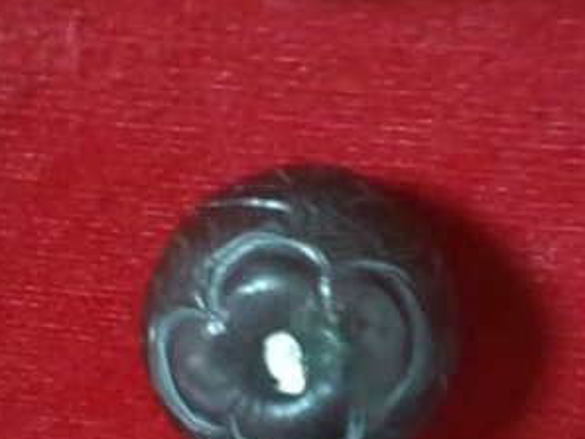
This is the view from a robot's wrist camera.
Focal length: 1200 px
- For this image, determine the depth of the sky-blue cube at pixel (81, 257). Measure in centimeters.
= Not in the image
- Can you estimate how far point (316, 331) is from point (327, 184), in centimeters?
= 3.0
